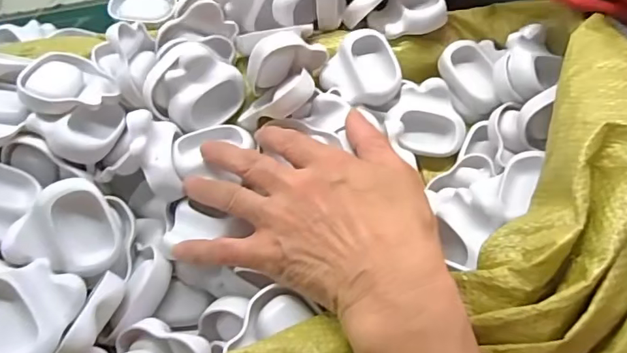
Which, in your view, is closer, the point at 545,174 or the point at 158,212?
the point at 545,174

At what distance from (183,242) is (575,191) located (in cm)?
22.2

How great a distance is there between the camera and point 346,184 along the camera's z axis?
10.35 inches

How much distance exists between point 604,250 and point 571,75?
11.2cm

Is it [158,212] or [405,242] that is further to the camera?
[158,212]

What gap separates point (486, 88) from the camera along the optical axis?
367mm

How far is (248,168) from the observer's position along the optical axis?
293mm

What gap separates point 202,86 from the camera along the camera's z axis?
0.355 meters

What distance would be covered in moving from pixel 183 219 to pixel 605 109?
26.2 cm

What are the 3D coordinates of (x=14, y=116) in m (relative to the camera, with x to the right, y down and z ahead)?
(-0.210, -0.043, 0.344)

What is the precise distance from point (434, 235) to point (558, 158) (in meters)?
0.082

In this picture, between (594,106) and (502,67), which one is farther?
(502,67)

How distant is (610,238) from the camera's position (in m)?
0.218

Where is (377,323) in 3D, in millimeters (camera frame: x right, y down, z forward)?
(30, 67, 225)

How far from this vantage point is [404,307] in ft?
0.737

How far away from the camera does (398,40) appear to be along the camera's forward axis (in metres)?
0.388

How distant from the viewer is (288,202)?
10.67 inches

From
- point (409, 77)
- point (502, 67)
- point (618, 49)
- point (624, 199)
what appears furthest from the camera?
point (409, 77)

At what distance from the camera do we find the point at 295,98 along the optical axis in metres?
0.339

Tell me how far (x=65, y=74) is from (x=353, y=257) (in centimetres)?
26.3

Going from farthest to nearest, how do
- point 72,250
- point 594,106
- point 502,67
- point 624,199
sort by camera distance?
1. point 502,67
2. point 72,250
3. point 594,106
4. point 624,199

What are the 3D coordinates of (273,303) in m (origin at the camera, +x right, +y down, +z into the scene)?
(-0.022, 0.071, 0.273)

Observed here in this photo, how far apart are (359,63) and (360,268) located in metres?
0.203
